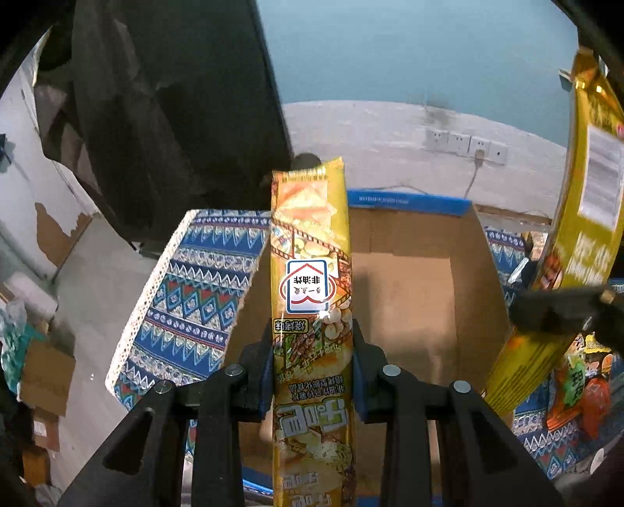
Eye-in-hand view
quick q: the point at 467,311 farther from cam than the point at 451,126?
no
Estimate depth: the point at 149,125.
approximately 12.6 inches
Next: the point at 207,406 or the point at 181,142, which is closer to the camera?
the point at 207,406
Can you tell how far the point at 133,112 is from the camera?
approximately 11.4 inches
